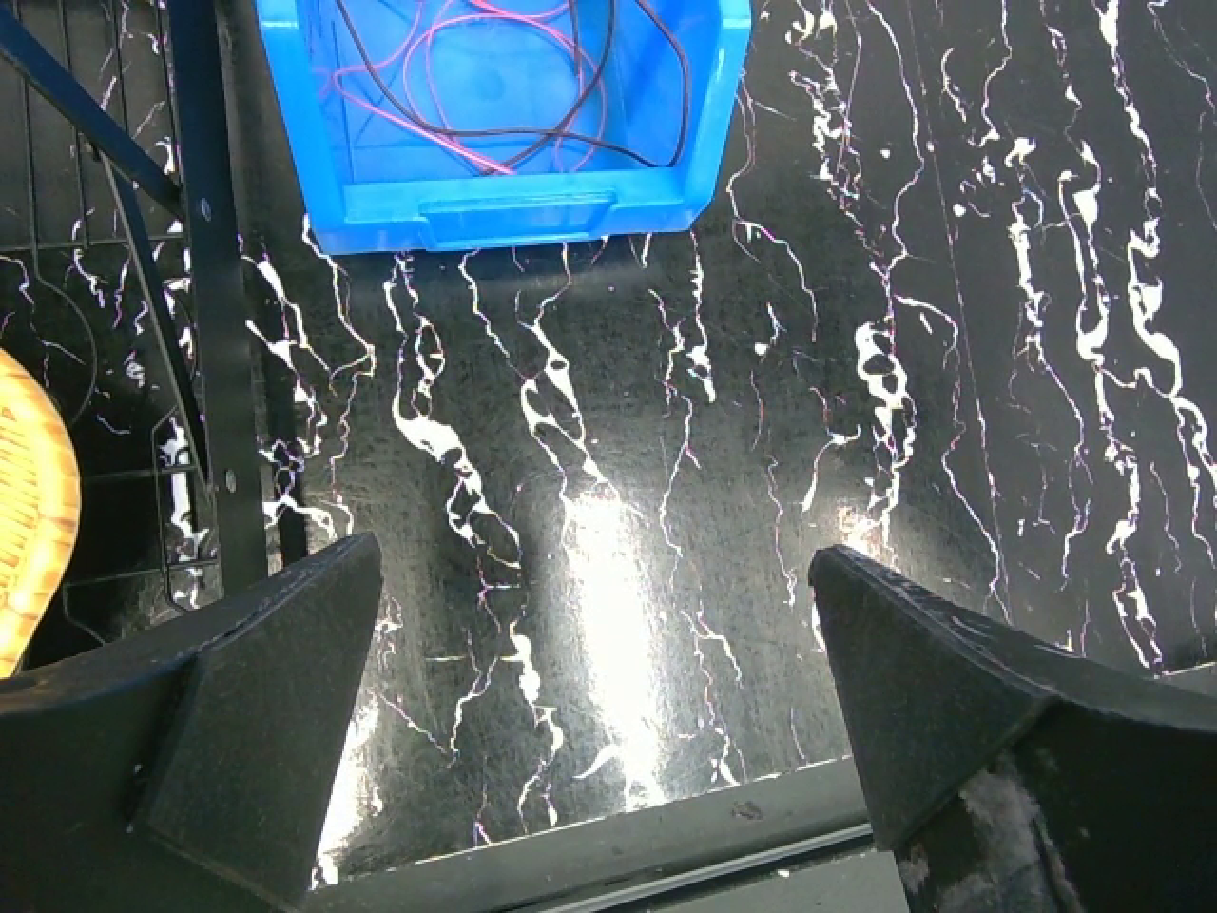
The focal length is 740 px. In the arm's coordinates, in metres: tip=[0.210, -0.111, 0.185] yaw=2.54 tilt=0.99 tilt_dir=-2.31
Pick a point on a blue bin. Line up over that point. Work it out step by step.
Blue bin: at (383, 189)
Spot straight below the gripper: (520, 550)
Offset right in the image ≈ -0.058 m
Offset up in the image ≈ 0.129 m
Image right, in the arm's axes = (cos(yaw), sin(yaw)) = (cos(2.54), sin(2.54)) = (-0.824, 0.566)
Image up, in the arm's axes = (-sin(yaw), cos(yaw)) = (-0.566, -0.824)
Move = offset right * image right + offset up * image up = -0.058 * (-0.824, 0.566) + 0.129 * (-0.566, -0.824) = (-0.025, -0.139) m
Target = tip + move = (0.210, -0.111) + (-0.025, -0.139) = (0.185, -0.250) m
Length of the move = sqrt((-0.025)^2 + (-0.139)^2) = 0.141 m
Lined up to begin with (within 0.02 m)? 0.141 >= 0.02, so no
